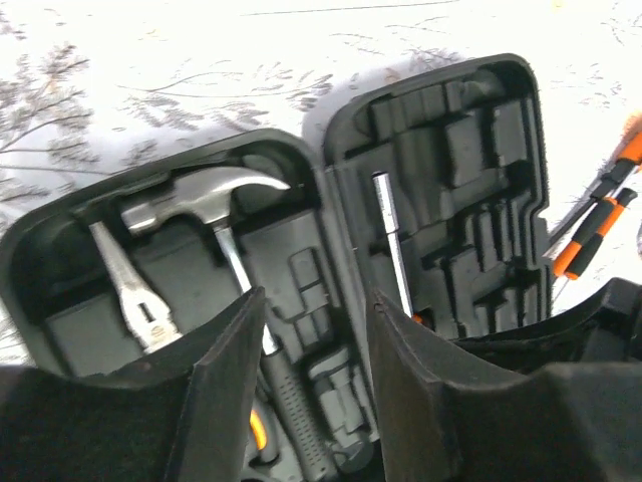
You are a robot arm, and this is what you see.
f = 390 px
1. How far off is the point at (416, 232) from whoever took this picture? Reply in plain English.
24 centimeters.
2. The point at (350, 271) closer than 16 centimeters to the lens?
no
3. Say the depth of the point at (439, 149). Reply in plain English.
I'd say 24 centimeters.
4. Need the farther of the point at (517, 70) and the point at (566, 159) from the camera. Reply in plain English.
The more distant is the point at (566, 159).
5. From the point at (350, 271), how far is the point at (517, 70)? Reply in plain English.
About 16 centimeters apart.
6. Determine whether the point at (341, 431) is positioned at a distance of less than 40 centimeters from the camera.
yes
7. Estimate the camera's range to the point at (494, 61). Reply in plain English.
It's 23 centimeters away.
